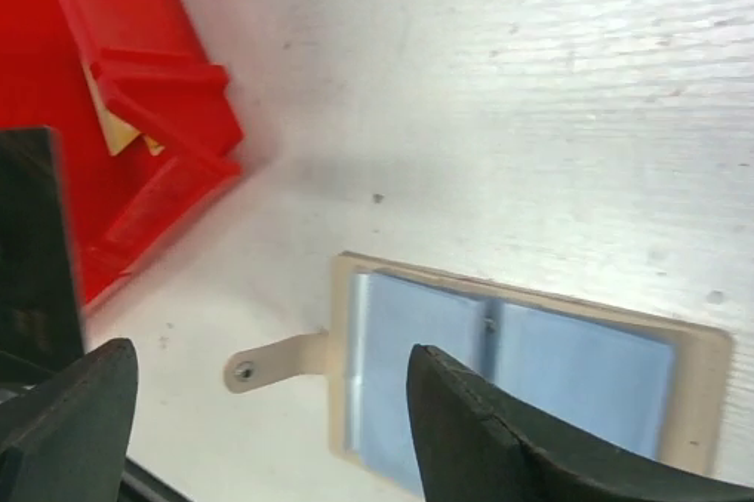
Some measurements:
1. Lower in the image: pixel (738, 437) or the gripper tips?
pixel (738, 437)
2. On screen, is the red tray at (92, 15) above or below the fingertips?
above
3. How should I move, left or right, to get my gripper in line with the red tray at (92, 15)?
left
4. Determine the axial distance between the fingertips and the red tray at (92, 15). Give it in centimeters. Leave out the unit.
19.2
